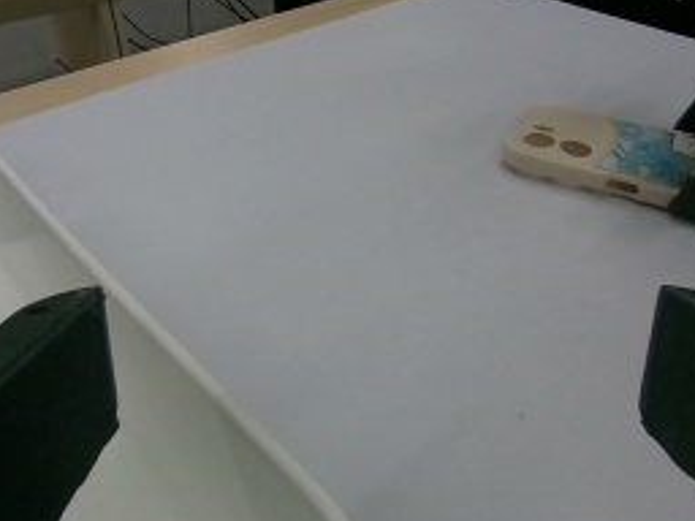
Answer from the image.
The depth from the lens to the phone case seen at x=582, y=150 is 0.358 metres.
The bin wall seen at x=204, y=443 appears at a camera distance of 0.138 metres.
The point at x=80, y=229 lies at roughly 0.302 metres from the camera.
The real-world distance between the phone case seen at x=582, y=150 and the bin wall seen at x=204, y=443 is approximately 0.301 metres.
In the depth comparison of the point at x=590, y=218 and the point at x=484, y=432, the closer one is the point at x=484, y=432.
